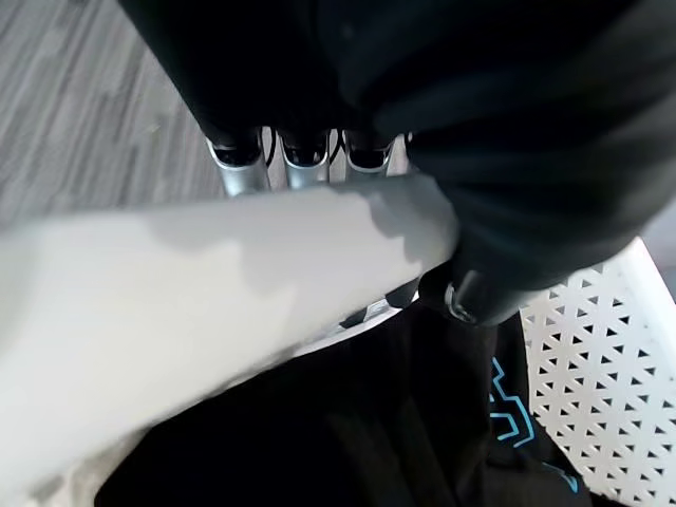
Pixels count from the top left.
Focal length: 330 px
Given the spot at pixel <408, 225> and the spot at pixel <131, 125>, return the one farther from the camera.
the spot at pixel <131, 125>
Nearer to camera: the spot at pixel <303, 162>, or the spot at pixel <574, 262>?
the spot at pixel <574, 262>
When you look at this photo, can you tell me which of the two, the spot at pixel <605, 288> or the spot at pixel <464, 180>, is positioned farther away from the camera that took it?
the spot at pixel <605, 288>
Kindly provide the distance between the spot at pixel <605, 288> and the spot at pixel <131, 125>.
32.3 inches
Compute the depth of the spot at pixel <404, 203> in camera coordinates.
3.1 inches
